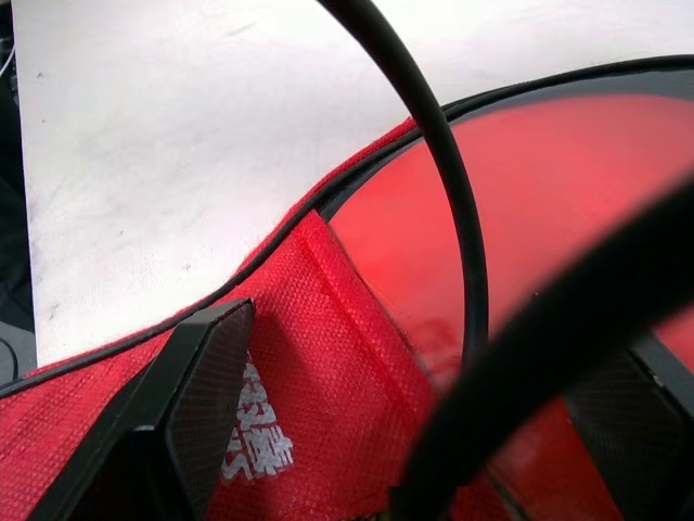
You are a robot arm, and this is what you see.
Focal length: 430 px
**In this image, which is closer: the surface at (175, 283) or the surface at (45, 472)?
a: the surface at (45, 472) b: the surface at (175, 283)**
a

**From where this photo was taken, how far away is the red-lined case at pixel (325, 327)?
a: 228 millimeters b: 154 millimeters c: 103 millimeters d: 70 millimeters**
c

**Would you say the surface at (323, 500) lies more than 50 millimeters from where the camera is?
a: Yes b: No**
a

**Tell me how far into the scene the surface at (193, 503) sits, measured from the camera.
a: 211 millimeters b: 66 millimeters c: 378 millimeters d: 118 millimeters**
b

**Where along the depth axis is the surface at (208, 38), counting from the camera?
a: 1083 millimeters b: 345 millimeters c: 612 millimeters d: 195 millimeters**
d

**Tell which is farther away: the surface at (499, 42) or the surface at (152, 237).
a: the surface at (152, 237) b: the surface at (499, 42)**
b

